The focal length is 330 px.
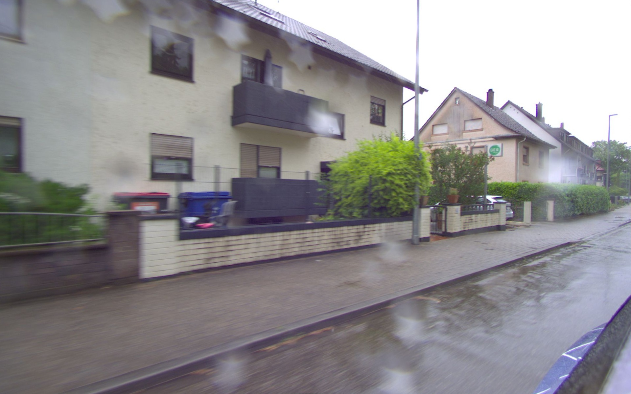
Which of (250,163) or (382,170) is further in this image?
(250,163)

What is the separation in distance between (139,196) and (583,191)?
25557mm

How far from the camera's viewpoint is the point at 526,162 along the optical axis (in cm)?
2808

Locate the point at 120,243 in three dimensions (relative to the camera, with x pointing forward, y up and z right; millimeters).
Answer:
(4619, -680, -2707)

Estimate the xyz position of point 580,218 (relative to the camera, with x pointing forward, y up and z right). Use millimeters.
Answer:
(20012, -1469, 16511)

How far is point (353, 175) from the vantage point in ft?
30.3

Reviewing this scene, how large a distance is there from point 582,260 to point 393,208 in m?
4.42

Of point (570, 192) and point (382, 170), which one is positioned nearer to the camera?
point (382, 170)

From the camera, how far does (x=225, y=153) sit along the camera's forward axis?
10568 millimetres

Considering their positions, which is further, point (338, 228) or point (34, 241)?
point (338, 228)

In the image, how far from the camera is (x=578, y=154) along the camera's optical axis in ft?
138

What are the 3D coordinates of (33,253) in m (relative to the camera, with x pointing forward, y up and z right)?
(4.08, -0.72, -3.47)

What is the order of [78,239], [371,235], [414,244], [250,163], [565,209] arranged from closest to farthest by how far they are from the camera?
1. [78,239]
2. [371,235]
3. [414,244]
4. [250,163]
5. [565,209]

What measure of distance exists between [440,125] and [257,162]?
2555 centimetres

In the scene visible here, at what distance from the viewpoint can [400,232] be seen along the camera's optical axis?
893 cm

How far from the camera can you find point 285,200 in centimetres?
1096

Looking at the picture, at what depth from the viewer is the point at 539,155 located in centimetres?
3050

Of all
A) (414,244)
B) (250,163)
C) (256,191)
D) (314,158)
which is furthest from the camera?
(314,158)

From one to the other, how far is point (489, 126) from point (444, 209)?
70.4 ft

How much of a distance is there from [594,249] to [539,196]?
409 inches

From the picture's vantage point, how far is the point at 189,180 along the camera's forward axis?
31.7ft

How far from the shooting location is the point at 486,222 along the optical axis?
12.3 metres

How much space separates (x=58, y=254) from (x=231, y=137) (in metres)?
7.00
